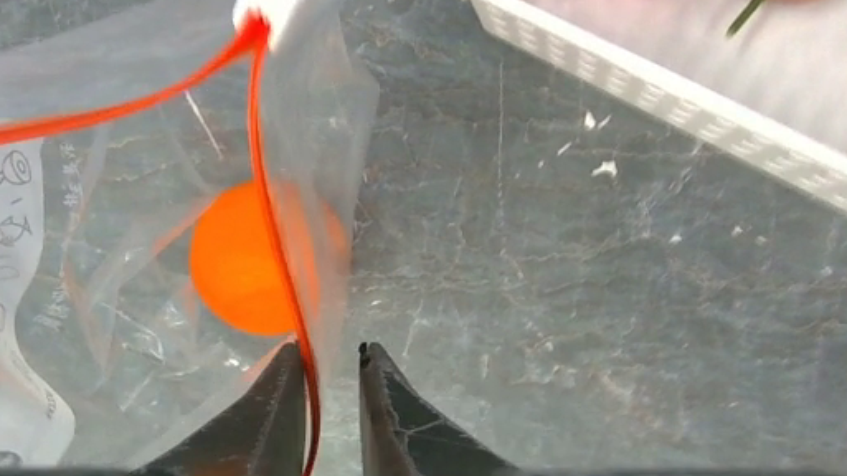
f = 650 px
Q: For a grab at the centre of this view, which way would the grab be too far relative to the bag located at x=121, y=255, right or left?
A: right
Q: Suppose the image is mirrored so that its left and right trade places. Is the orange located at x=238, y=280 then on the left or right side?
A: right
